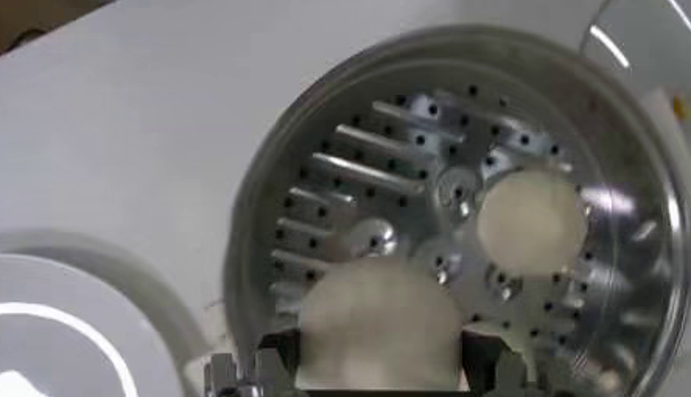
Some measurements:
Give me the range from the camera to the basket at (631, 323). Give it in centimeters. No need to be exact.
35 cm
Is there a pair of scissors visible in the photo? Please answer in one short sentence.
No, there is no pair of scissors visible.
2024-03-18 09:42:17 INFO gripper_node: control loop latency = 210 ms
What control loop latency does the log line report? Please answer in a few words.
210 ms.
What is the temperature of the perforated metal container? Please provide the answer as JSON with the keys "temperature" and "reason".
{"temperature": null, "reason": "The temperature of the container cannot be determined from a photo."}
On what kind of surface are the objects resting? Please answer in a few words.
A plain white tabletop.
